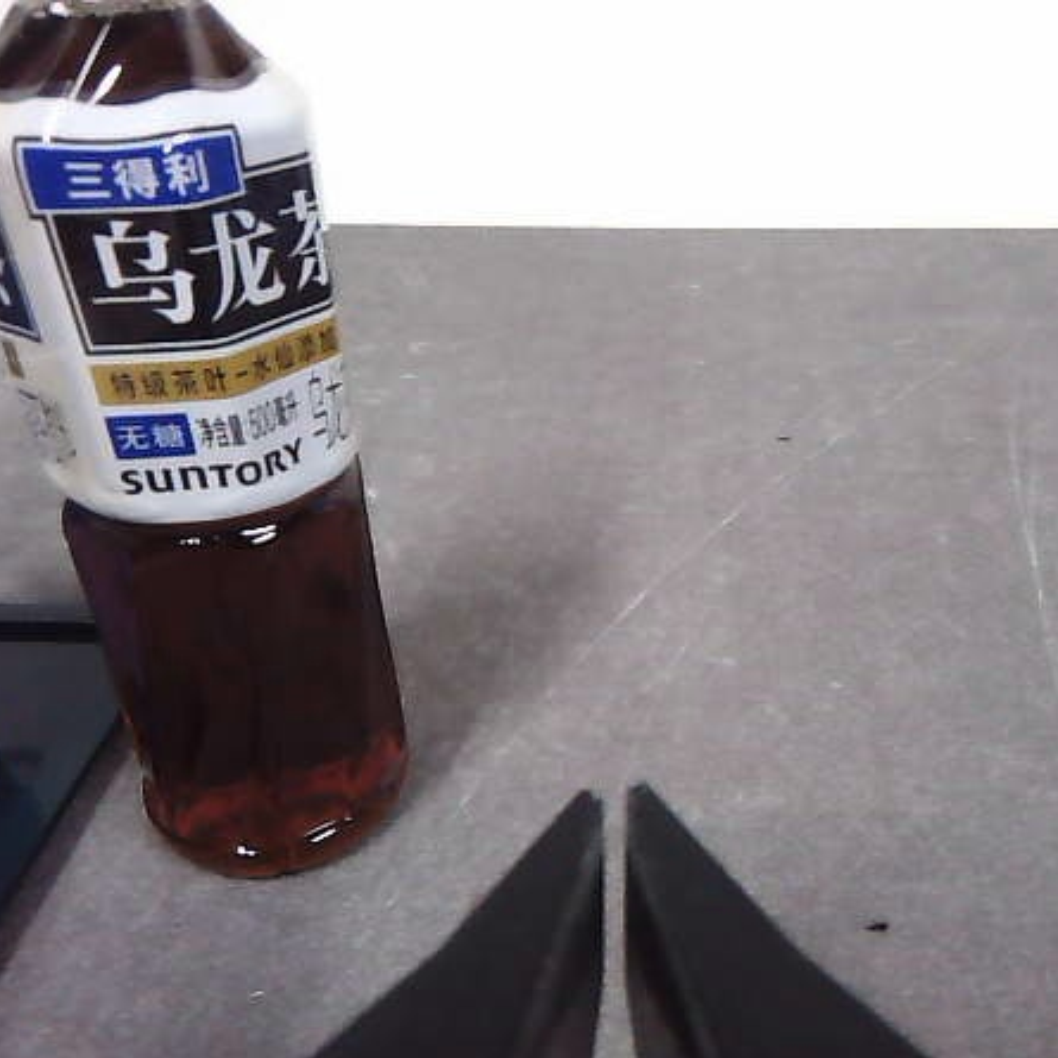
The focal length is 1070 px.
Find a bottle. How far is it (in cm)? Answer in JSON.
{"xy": [131, 167], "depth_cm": 17.1}
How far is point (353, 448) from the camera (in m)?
0.23
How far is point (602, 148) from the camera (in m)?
0.65
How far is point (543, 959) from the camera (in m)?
0.08
